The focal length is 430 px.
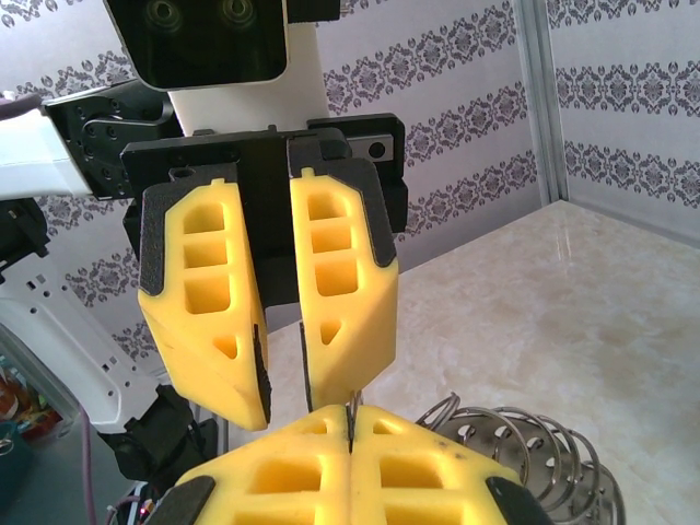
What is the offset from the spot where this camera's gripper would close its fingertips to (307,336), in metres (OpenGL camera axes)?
(-0.010, 0.020, -0.004)

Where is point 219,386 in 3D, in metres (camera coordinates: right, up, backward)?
(-0.029, -0.027, -0.095)

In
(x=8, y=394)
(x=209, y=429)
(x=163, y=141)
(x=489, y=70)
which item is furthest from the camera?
(x=8, y=394)

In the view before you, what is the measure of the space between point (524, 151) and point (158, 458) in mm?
798

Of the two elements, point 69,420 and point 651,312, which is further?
point 69,420

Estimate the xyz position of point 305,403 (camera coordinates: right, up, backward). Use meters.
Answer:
(-0.062, -0.190, -0.602)

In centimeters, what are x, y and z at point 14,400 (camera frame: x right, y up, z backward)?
(-65.2, -26.0, -82.7)

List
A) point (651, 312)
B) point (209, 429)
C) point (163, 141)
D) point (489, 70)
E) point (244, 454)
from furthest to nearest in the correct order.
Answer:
point (489, 70) > point (209, 429) > point (651, 312) > point (163, 141) > point (244, 454)

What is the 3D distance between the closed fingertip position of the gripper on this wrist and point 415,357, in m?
0.53

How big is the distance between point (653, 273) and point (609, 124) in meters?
0.27

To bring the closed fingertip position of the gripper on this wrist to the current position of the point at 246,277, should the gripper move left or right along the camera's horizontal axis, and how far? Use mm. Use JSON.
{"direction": "left", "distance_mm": 26}

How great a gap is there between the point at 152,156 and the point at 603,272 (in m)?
0.65

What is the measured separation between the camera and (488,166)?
837 mm

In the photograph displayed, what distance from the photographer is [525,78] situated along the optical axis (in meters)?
0.78

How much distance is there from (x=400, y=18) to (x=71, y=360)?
2.191 feet

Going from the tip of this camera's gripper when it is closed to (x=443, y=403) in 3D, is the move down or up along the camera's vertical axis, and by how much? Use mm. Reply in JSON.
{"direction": "down", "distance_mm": 124}

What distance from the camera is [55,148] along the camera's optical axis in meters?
0.24

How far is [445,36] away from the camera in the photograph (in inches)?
28.40

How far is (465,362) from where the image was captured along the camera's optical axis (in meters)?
0.56

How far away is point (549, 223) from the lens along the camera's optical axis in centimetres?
78.2

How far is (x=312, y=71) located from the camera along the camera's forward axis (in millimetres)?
141

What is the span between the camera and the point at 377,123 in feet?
0.51

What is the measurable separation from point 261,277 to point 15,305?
34.1 cm

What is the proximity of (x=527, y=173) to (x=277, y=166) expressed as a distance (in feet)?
2.73

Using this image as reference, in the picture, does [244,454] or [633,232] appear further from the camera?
[633,232]

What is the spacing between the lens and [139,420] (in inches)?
17.99
